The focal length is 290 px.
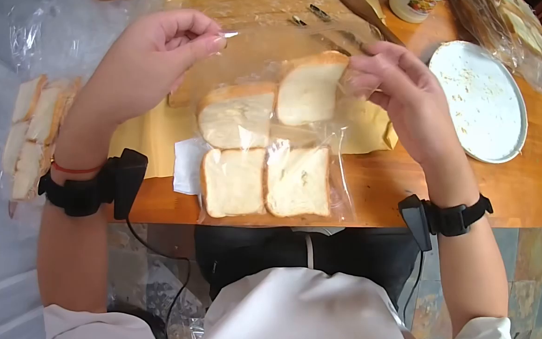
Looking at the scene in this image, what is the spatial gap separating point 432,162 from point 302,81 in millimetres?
171

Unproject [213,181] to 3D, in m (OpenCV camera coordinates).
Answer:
(-0.078, 0.015, 0.385)

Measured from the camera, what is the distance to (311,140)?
37.9cm

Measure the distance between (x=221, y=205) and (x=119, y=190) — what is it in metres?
0.161

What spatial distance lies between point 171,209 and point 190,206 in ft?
0.100

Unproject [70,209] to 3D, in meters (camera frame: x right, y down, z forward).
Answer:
(-0.188, 0.028, 0.218)

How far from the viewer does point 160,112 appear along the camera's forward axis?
1.385ft

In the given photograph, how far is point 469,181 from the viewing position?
10.39 inches

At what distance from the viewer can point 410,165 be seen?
0.401 m

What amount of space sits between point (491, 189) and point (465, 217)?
20.7 centimetres

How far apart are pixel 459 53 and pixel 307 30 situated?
28.1 centimetres

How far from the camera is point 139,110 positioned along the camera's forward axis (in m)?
0.205

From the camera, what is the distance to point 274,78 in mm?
298

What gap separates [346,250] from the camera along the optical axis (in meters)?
0.691

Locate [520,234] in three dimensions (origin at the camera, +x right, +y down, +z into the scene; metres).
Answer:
(1.308, 0.277, 1.056)

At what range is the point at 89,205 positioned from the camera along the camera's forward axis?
0.231m

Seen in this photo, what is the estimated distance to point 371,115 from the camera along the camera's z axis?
0.413 meters

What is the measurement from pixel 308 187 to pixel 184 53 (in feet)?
0.800
